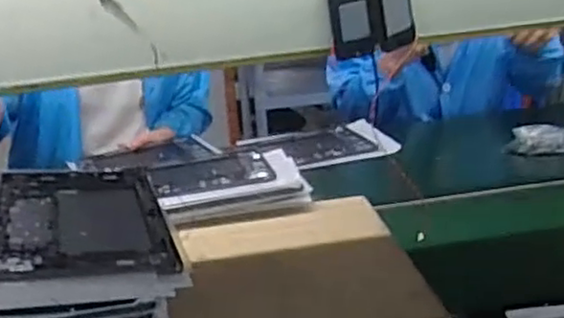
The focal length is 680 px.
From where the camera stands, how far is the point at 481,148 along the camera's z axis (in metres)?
1.422

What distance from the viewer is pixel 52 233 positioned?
0.667 metres

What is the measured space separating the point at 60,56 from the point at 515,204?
3.040ft

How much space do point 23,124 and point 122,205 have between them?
79.5 centimetres

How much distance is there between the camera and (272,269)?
0.847 metres

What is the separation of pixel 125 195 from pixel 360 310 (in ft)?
0.989

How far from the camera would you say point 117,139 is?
4.957 ft

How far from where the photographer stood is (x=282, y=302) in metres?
0.808

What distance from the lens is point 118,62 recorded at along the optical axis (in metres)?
0.294

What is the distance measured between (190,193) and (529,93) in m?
0.821

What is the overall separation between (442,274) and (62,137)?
869 millimetres

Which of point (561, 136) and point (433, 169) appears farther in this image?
point (433, 169)

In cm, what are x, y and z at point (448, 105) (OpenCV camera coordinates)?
(36.2, -11.6, 149.8)

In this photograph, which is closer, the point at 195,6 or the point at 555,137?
the point at 195,6

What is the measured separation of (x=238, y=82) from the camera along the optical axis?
281.1cm

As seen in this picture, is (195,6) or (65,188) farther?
(65,188)

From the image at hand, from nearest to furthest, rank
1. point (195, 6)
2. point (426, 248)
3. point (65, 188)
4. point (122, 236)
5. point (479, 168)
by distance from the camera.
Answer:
point (195, 6), point (122, 236), point (65, 188), point (426, 248), point (479, 168)

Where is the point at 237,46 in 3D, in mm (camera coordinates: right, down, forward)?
(-20, -51, 306)

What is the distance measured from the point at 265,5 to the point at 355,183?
910mm

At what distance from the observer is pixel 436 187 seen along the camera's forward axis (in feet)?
4.872

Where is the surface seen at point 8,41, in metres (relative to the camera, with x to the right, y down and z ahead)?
(-0.116, -0.050, 0.284)

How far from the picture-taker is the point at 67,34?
0.939 ft

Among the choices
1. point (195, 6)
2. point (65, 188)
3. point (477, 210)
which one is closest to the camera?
point (195, 6)
